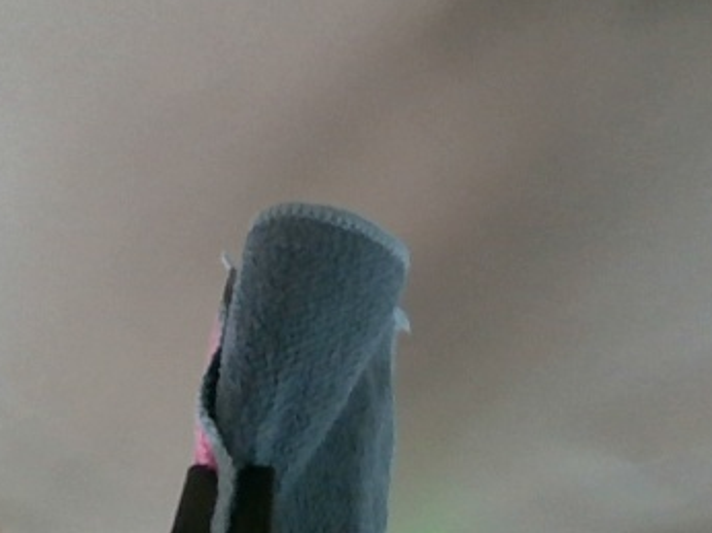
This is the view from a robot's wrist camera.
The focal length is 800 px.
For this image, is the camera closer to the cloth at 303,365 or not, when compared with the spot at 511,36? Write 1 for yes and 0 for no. 1
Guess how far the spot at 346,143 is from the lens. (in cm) Approximately 42.6 centimeters.
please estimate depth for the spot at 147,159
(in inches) Approximately 17.7 inches.
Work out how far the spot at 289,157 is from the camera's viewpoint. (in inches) Approximately 17.2 inches.
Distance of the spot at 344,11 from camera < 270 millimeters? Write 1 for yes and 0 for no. 0
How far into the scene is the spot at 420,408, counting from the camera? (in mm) Approximately 577 millimeters.
